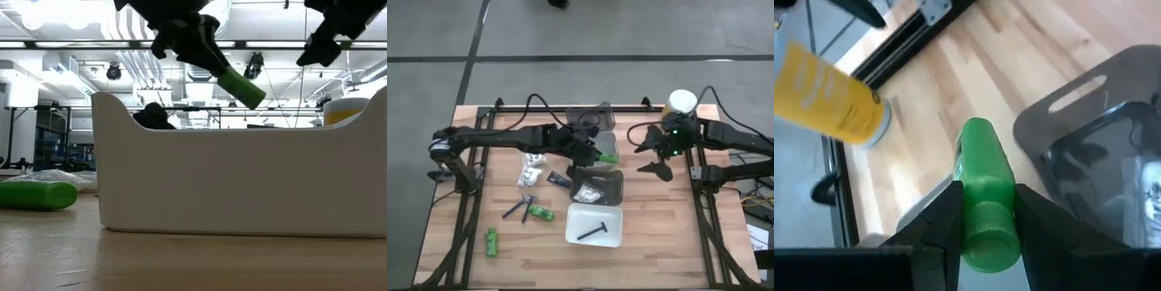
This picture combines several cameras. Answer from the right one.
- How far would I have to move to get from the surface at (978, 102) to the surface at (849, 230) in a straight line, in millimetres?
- Somewhere around 298 mm.
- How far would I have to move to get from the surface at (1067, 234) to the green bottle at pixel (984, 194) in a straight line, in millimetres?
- Somewhere around 41 mm.
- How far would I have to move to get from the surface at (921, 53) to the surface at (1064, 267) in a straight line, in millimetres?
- Somewhere around 481 mm.
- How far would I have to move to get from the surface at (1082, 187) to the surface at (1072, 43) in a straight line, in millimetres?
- Somewhere around 181 mm.
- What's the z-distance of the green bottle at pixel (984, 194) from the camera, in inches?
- Maybe 4.0 in.
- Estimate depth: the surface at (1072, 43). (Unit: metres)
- That's 0.336 m.
